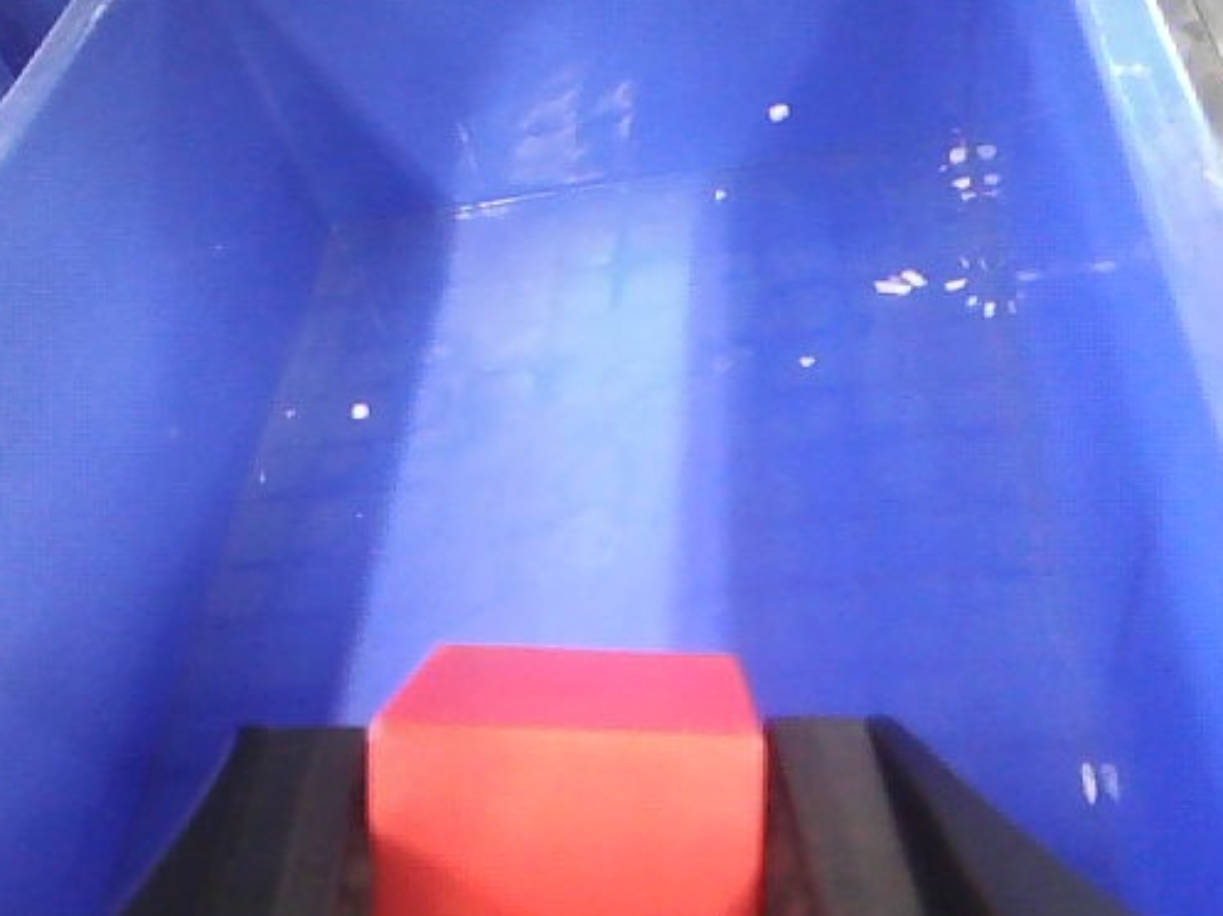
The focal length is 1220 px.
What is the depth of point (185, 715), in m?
0.440
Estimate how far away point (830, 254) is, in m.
0.521
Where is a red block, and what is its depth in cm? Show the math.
Position in the image: (567, 801)
Opposite edges: (378, 873), (760, 883)
Size in the image = sqrt((760 - 378)**2 + (883 - 873)**2) = 382 px
Real size ~ 3.1 cm
Depth = focal length * real size / size in the image = 1220 * 3.1 / 382 = 9.9 cm
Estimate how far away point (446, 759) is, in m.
0.101
